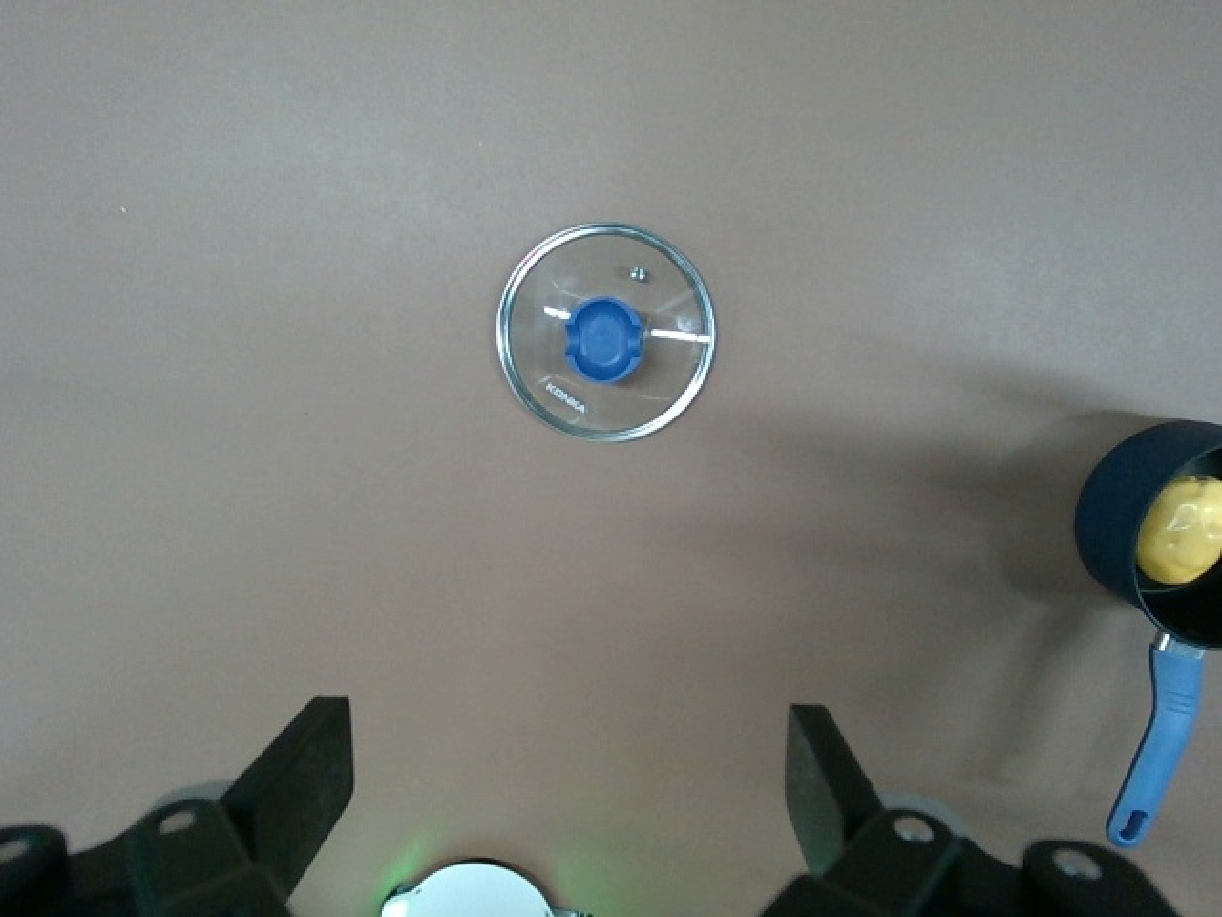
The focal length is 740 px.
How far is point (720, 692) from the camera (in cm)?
66.0
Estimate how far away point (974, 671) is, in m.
0.652
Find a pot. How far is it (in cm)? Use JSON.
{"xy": [1129, 554], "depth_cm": 54.2}
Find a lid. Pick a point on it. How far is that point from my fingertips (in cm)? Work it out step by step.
Where the fingertips would meet: pixel (570, 746), depth ≈ 16.4 cm
Lid: pixel (606, 362), depth ≈ 53.5 cm
Ahead = object depth - fingertip depth = 53.5 - 16.4 = 37.1 cm
Right of the fingertips ≈ 0.3 cm
Down from the fingertips ≈ -13.8 cm
Total distance = √(ahead² + right² + down²) = √(37.1² + 0.3² + (-13.8)²) = 39.6 cm
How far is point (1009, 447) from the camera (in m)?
0.606
